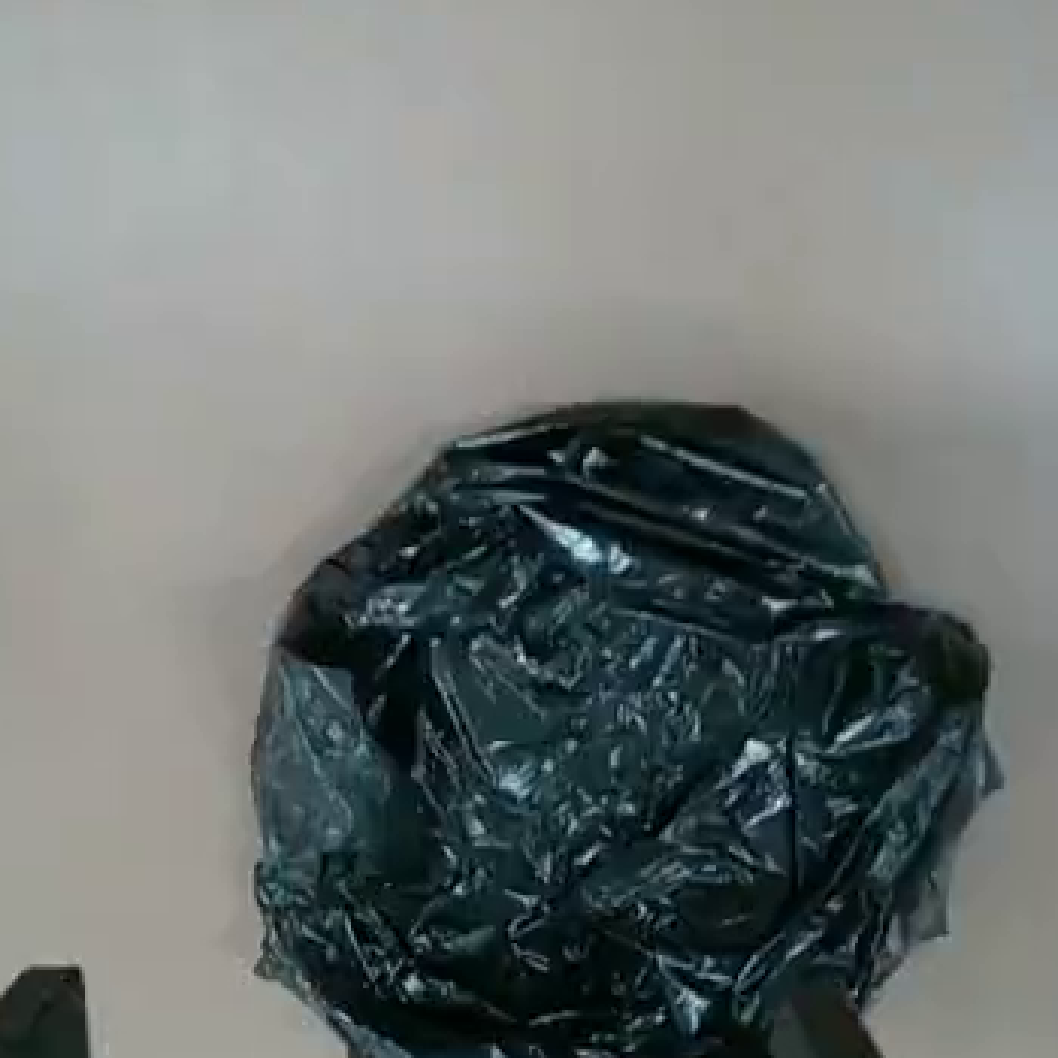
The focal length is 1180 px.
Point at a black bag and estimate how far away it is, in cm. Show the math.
Position in the image: (621, 763)
Endpoints: (351, 1054), (865, 546)
Apparent size = √((865 - 351)² + (1054 - 546)²) = 723 px
True size ≈ 33.3 cm
Depth = focal length × true size / apparent size = 1180 × 33.3 / 723 = 54.3 cm
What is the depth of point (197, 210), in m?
0.51
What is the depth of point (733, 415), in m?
0.50
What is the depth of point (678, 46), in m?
0.49
